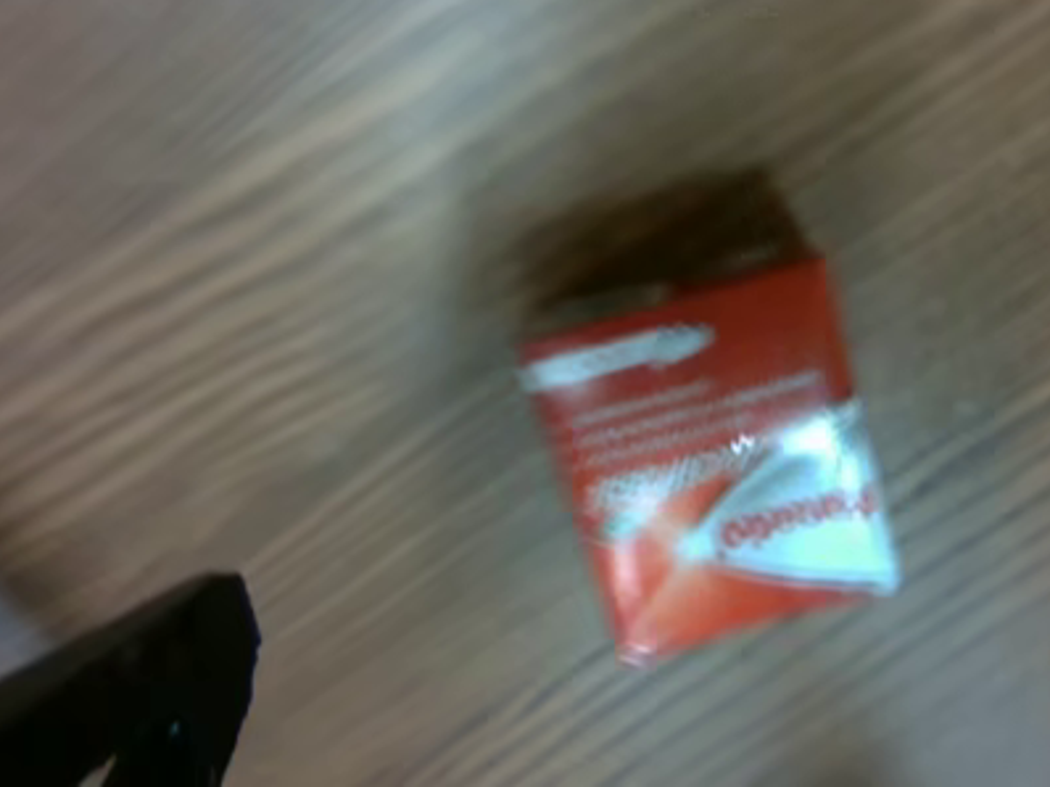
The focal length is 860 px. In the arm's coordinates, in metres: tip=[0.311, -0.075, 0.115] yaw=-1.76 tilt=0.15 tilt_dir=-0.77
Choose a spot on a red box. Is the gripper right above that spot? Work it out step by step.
Red box: at (695, 394)
Where the gripper would land: (615, 338)
Offset right in the picture ≈ 0.018 m
Offset up in the picture ≈ -0.013 m
Picture right, in the arm's axes = (cos(yaw), sin(yaw)) = (cos(-1.76), sin(-1.76)) = (-0.188, -0.982)
Picture up, in the arm's axes = (-sin(yaw), cos(yaw)) = (0.982, -0.188)
Move = offset right × picture right + offset up × picture up = 0.018 × (-0.188, -0.982) + (-0.013) × (0.982, -0.188) = (-0.016, -0.015) m
Goal = tip + move = (0.311, -0.075) + (-0.016, -0.015) = (0.295, -0.090) m
Length of the move = √((-0.016)² + (-0.015)²) = 0.022 m
Lined up (within 0.02 m)? 0.022 ≥ 0.02, so no
